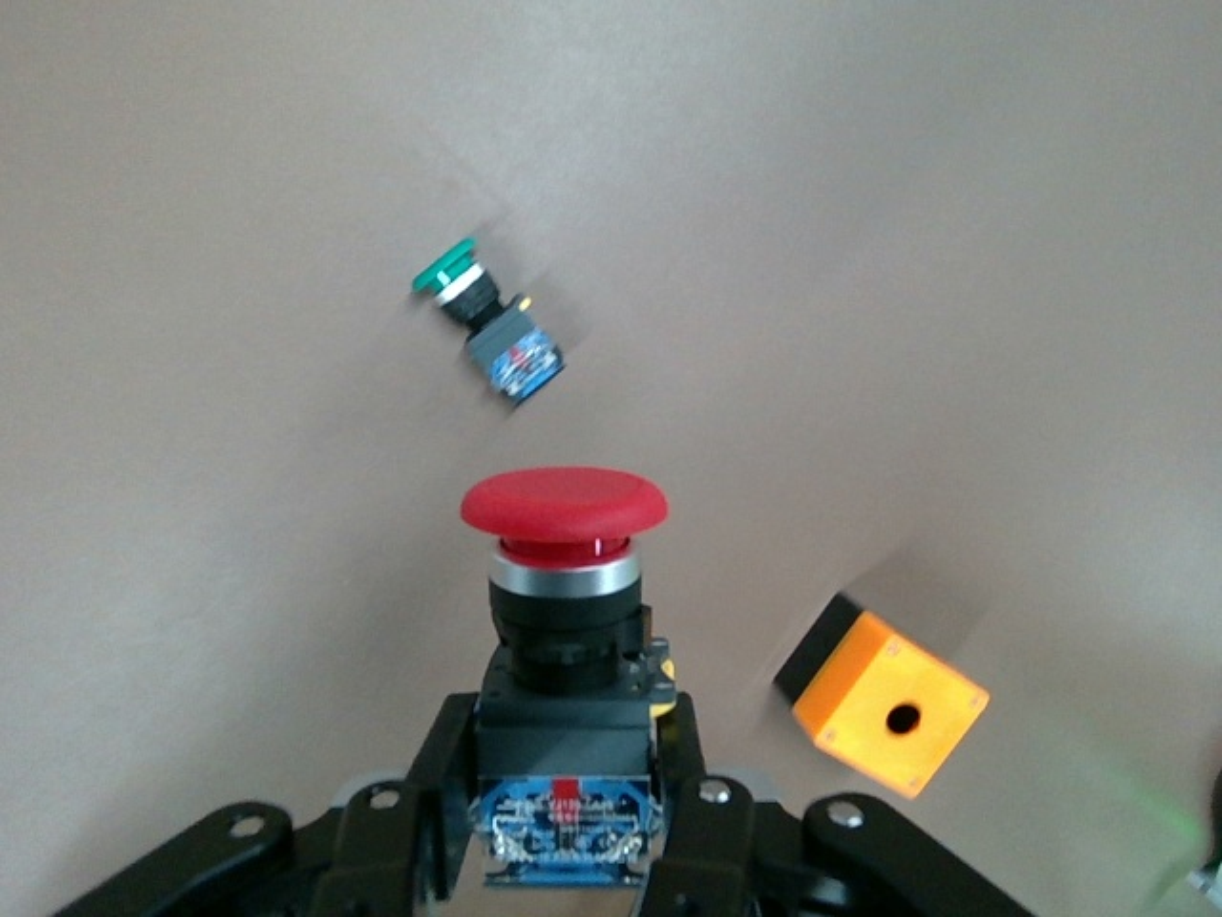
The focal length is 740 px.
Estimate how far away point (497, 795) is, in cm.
14.0
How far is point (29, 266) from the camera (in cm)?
34.2
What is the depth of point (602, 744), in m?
0.136
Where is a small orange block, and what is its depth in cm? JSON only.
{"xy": [884, 705], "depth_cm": 39.9}
